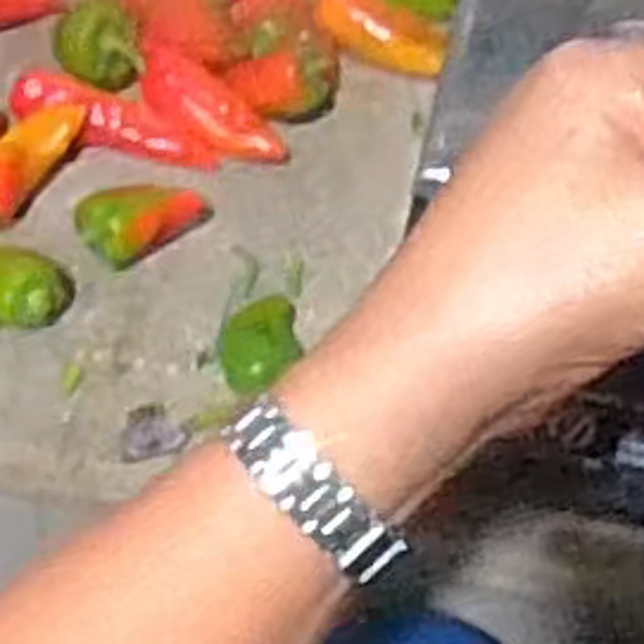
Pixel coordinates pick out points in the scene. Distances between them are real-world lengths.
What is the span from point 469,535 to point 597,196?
337 mm

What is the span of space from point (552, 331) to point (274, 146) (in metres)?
0.450

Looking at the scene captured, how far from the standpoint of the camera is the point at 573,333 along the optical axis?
287mm

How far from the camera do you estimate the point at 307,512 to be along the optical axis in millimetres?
291

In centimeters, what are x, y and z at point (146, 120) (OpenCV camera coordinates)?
(-9.1, -10.4, 73.0)

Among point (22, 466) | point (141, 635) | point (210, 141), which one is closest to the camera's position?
point (141, 635)

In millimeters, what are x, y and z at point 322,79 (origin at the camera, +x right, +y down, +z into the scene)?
(0, -122, 722)

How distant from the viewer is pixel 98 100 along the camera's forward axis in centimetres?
72.6

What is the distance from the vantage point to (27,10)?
0.803 m

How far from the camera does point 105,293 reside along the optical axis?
0.679 metres

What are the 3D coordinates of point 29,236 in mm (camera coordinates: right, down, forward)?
(-144, -42, 688)

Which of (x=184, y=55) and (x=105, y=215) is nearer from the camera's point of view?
(x=105, y=215)

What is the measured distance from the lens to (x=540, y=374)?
29.0cm

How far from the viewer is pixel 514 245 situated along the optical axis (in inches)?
11.42

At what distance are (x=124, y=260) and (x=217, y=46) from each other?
0.456 ft

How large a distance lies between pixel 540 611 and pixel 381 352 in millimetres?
344

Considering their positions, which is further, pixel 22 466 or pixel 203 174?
pixel 203 174

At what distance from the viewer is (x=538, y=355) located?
288mm

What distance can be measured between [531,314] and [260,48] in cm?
49.6

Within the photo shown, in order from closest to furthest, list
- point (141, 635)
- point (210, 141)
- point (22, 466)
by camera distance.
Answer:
point (141, 635) → point (22, 466) → point (210, 141)

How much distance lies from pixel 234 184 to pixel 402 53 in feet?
0.396

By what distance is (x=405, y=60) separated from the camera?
766 millimetres

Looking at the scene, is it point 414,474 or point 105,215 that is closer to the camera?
point 414,474
